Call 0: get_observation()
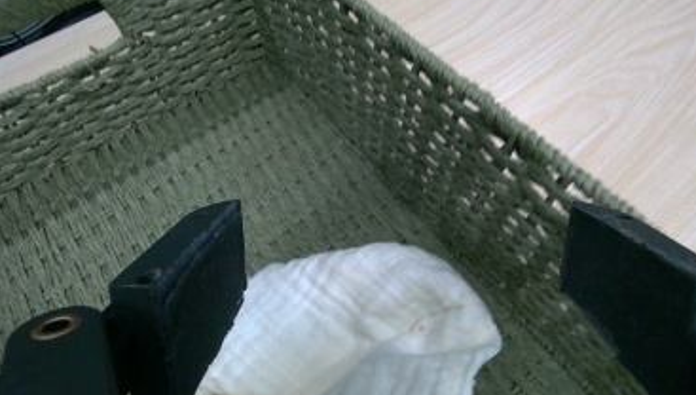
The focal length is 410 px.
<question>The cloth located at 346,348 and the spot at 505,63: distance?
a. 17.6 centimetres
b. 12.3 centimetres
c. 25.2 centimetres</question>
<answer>c</answer>
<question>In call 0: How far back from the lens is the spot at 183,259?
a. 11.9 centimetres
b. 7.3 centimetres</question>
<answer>b</answer>
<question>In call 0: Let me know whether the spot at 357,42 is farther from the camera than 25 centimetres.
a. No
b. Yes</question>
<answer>a</answer>
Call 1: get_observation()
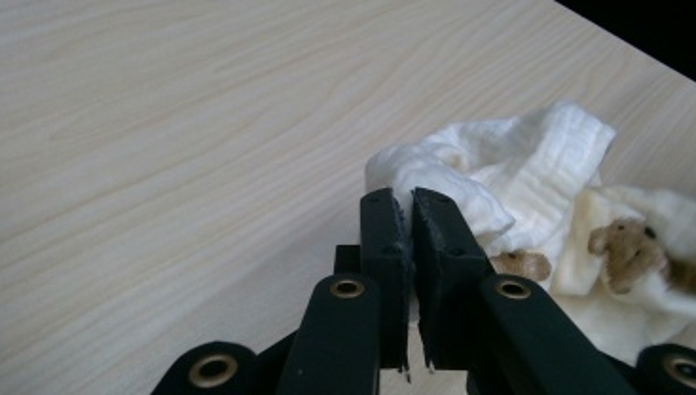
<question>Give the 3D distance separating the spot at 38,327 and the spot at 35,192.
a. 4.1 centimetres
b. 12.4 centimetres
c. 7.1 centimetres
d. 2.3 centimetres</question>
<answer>c</answer>
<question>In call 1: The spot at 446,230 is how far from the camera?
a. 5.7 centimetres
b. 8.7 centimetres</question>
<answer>b</answer>
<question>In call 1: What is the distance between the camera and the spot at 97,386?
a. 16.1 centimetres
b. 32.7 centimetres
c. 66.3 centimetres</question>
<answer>a</answer>
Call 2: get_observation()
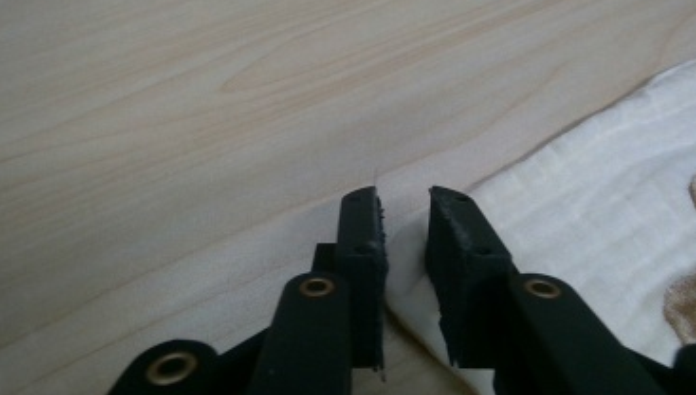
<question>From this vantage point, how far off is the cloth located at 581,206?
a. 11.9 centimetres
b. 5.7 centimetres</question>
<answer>a</answer>
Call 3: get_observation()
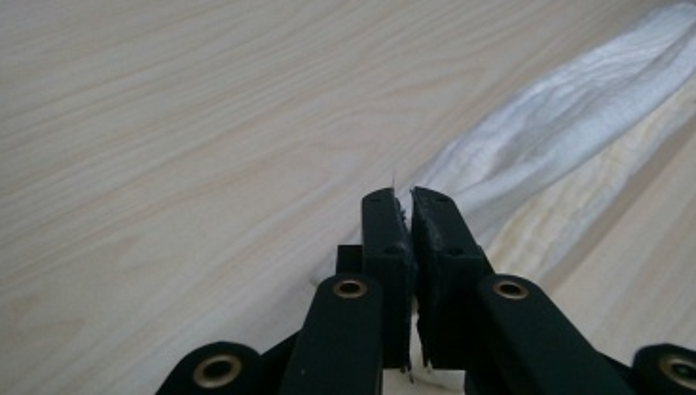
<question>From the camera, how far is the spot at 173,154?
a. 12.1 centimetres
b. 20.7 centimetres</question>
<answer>b</answer>
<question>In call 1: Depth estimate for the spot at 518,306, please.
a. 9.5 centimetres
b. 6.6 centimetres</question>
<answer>b</answer>
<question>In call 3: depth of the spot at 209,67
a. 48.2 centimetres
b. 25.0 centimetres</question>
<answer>b</answer>
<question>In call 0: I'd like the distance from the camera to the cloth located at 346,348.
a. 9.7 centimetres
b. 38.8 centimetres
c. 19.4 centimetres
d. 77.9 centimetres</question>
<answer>c</answer>
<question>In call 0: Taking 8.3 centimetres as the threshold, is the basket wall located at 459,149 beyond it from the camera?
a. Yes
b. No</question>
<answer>a</answer>
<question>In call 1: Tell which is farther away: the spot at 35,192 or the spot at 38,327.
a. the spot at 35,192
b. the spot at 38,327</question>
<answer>a</answer>
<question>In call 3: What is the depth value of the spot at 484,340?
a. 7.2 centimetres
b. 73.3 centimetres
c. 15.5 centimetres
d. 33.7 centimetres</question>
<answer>a</answer>
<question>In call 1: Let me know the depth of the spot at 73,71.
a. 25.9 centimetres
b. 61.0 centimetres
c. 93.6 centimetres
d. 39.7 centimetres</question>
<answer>a</answer>
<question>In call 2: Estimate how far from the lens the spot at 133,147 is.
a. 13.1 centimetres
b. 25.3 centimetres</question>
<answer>a</answer>
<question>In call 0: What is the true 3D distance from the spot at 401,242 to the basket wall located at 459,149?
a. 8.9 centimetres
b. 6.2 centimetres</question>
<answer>a</answer>
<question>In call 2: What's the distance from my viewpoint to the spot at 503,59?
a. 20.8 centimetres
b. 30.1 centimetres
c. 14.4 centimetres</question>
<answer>c</answer>
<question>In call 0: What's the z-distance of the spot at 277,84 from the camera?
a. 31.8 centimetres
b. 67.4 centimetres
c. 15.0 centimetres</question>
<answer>a</answer>
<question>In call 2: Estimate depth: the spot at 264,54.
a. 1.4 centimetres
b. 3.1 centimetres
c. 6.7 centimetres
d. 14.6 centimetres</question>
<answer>d</answer>
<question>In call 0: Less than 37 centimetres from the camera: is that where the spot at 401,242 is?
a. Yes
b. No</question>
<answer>a</answer>
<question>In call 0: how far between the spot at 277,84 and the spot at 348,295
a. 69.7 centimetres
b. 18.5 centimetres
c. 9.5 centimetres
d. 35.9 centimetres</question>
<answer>b</answer>
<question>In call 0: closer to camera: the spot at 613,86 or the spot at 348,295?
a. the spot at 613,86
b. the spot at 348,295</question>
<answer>b</answer>
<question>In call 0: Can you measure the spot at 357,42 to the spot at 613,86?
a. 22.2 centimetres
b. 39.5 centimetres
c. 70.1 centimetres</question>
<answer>a</answer>
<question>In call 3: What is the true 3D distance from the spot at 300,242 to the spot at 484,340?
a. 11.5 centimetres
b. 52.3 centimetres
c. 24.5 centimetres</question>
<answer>a</answer>
